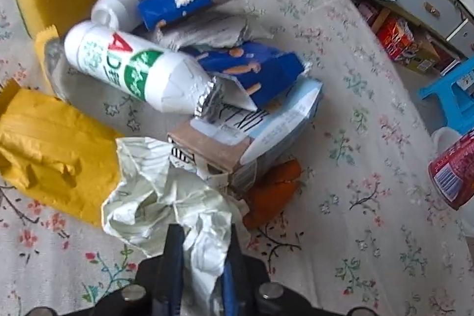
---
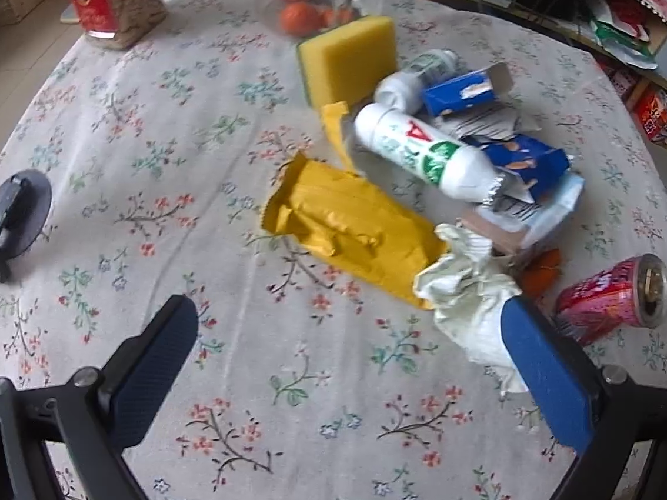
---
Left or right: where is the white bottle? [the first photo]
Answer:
left
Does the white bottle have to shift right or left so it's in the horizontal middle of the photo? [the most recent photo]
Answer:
left
